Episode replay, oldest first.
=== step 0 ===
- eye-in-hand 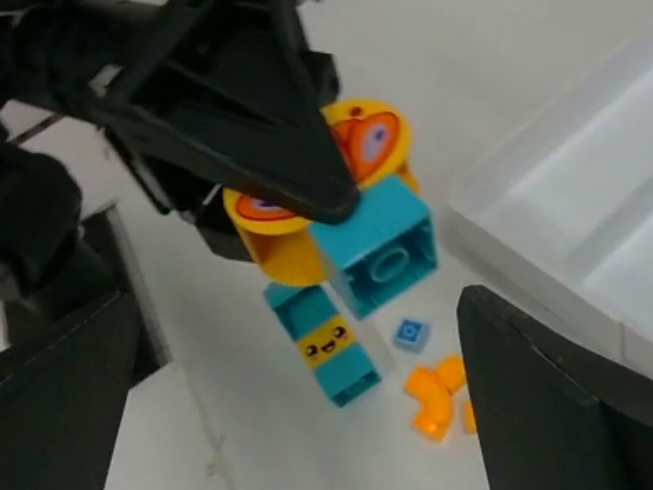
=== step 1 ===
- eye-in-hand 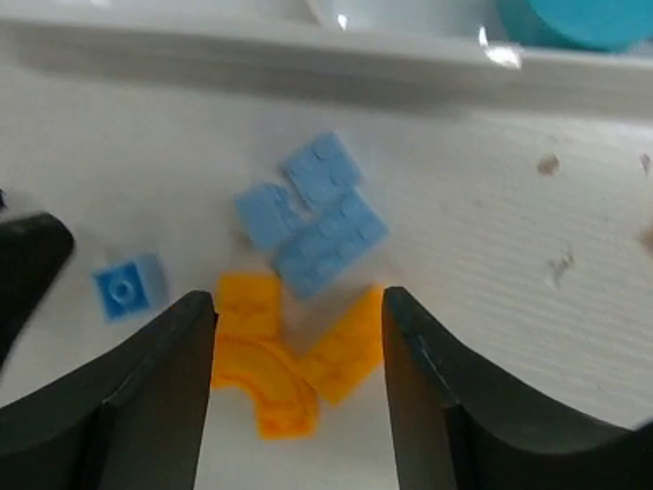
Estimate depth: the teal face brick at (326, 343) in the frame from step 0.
In camera coordinates, the teal face brick at (326, 343) in the frame from step 0 has a depth of 37.5 cm.
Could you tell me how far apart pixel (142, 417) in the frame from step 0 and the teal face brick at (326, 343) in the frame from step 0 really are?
Measured point to point, pixel (142, 417) in the frame from step 0 and the teal face brick at (326, 343) in the frame from step 0 are 14.6 cm apart.
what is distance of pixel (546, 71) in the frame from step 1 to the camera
The depth of pixel (546, 71) in the frame from step 1 is 14.2 cm.
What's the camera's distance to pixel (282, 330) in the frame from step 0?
Relative to the camera, pixel (282, 330) in the frame from step 0 sits at a depth of 44.1 cm.
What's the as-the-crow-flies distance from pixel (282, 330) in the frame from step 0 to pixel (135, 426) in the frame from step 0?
The distance from pixel (282, 330) in the frame from step 0 to pixel (135, 426) in the frame from step 0 is 11.4 cm.
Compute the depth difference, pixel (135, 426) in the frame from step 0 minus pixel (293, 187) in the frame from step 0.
Behind pixel (293, 187) in the frame from step 0, at a greater camera distance, sits pixel (135, 426) in the frame from step 0, by 24.2 cm.
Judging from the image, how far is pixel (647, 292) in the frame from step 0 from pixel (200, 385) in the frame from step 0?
The direct distance between pixel (647, 292) in the frame from step 0 and pixel (200, 385) in the frame from step 0 works out to 27.9 cm.
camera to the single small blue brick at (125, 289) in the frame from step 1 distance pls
The camera is separated from the single small blue brick at (125, 289) in the frame from step 1 by 18.4 cm.
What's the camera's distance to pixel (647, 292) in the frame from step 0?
Relative to the camera, pixel (647, 292) in the frame from step 0 sits at a depth of 36.3 cm.
